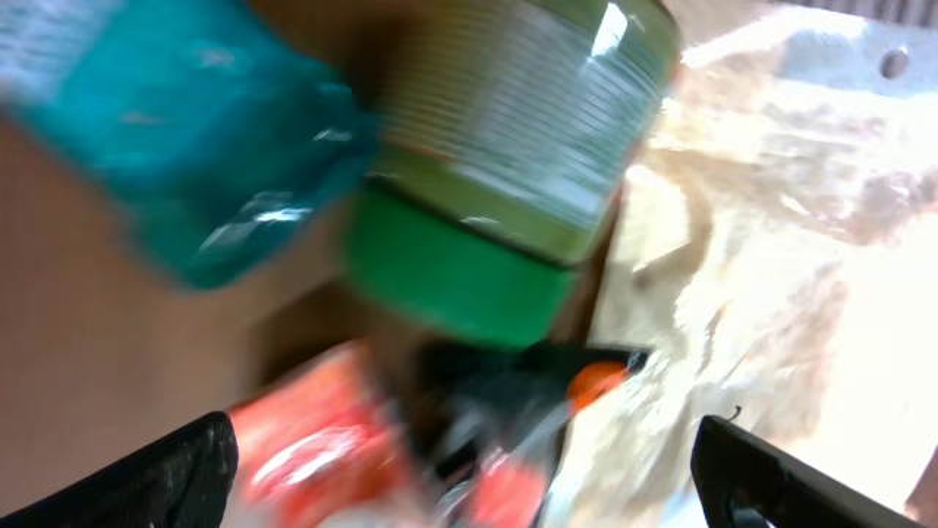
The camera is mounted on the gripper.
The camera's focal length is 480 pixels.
In this image, the depth of the teal packet seen at <176, 132> is roughly 14 centimetres.
Measured from the fingertips, the green-capped bottle seen at <506, 175> is 6 centimetres away.
Depth aside, aligning with the red packet seen at <315, 439> needs a move of 5 centimetres to the left and 5 centimetres down.
To line up on the teal packet seen at <176, 132>, the camera view shows the gripper should go up.
Only counting the approach direction, the red packet seen at <315, 439> is forward of the fingertip plane by 5 centimetres.
The off-center distance of the teal packet seen at <176, 132> from the gripper centerline is 8 centimetres to the left.
